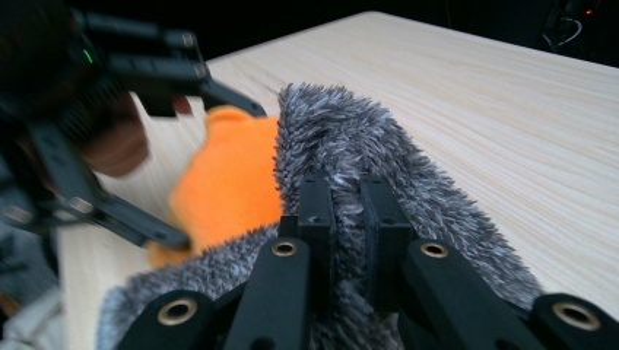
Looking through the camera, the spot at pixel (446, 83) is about 395 mm away.
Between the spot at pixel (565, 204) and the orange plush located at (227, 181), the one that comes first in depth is the orange plush located at (227, 181).
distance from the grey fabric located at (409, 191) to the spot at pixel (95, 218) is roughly 128 mm
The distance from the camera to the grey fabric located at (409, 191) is 96 mm.
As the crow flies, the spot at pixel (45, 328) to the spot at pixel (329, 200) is 336 mm.
